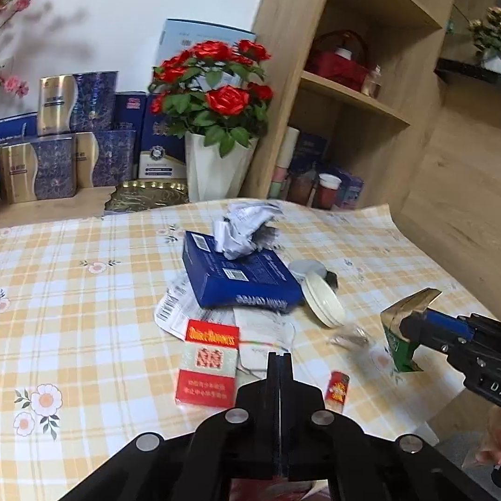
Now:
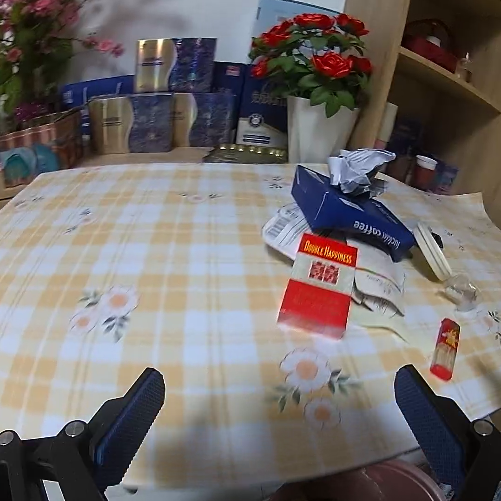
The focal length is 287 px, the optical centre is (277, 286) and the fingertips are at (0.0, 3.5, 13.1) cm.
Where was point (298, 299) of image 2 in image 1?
[189, 388]
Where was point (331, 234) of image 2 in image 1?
[217, 307]
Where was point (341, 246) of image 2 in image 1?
[224, 327]
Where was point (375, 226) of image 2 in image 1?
[258, 295]
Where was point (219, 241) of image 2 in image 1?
[119, 322]
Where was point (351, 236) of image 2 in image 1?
[237, 306]
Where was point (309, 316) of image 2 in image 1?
[200, 402]
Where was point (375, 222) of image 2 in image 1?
[259, 289]
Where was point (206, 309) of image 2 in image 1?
[116, 400]
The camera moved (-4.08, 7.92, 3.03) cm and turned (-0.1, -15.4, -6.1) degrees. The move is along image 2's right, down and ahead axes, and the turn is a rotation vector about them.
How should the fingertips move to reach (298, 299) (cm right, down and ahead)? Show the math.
Same point in image 1: (189, 388)
Lens distortion: too large to triangulate
Estimated depth ≈ 23.3 cm
Right of the camera = (x - centre x) × depth / focal length = (298 - 277) × 23.3 / 287 = 1.7 cm
Down from the camera = (y - centre y) × depth / focal length = (299 - 286) × 23.3 / 287 = 1.1 cm
From the fingertips = (right, down, depth) - fingertips = (1.7, 1.1, 23.3) - (0.0, 3.5, 13.1) = (1.7, -2.4, 10.2) cm
Between the fingers? no
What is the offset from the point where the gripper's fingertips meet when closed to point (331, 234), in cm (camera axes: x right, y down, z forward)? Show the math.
Same point in image 1: (217, 307)
Lens distortion: small
With the camera's turn undone = (217, 307) rotated by (0.1, 15.4, 6.1) degrees = (293, 304)
Shift in y = 304 - 234 = 70 px
Pixels from centre = 304 - 286 = 18 px
Depth = (focal length × move down - pixels from centre × move ahead) / shift = (287 × 7.92 - 18 × 3.03) / 70 = (2273.04 - 54.54) / 70 = 2218.5 / 70 = 31.7 cm
Right of the camera ≈ 6.2 cm
Down from the camera ≈ -5.9 cm
From the fingertips = (right, down, depth) - fingertips = (6.2, -5.9, 31.7) - (0.0, 3.5, 13.1) = (6.2, -9.4, 18.6) cm
Between the fingers? no
